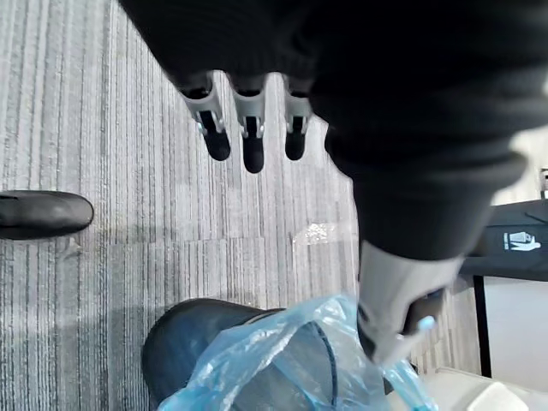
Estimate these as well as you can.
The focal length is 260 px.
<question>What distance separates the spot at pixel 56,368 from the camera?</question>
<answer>Roughly 0.383 metres</answer>
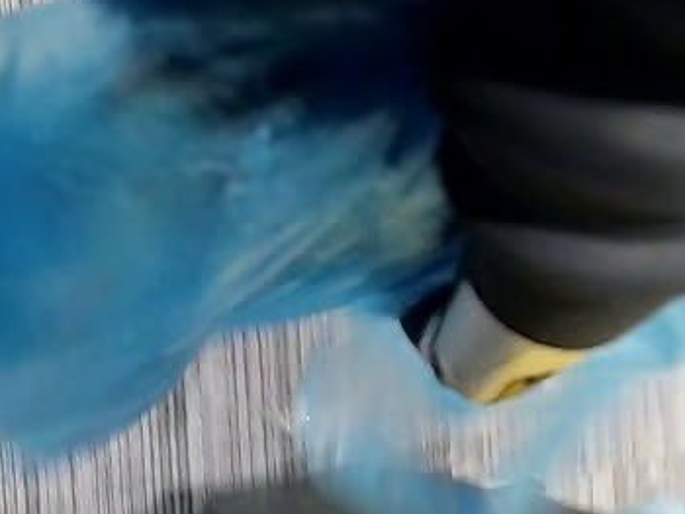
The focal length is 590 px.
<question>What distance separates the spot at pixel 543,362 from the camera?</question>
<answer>Roughly 0.081 metres</answer>
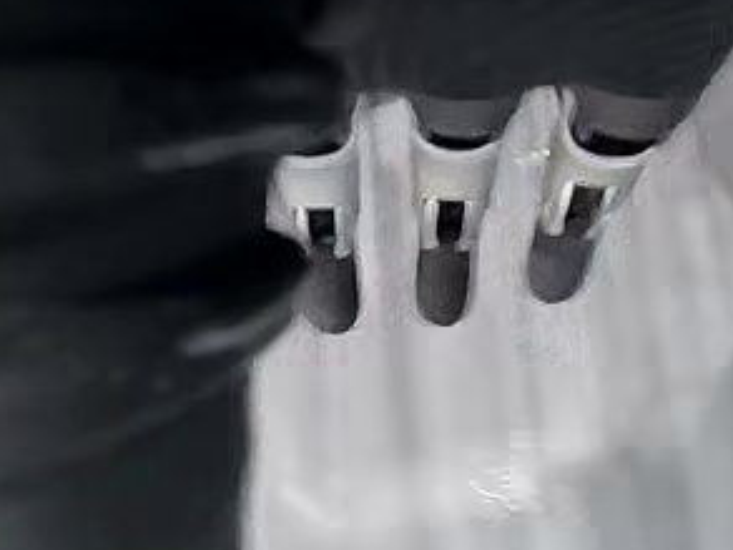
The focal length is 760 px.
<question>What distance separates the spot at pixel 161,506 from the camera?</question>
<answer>Roughly 0.061 metres</answer>
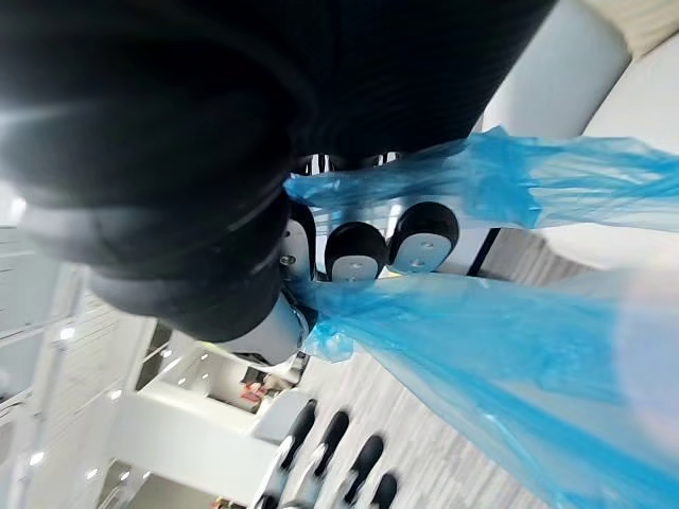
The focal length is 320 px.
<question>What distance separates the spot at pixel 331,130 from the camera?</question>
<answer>Roughly 0.071 metres</answer>
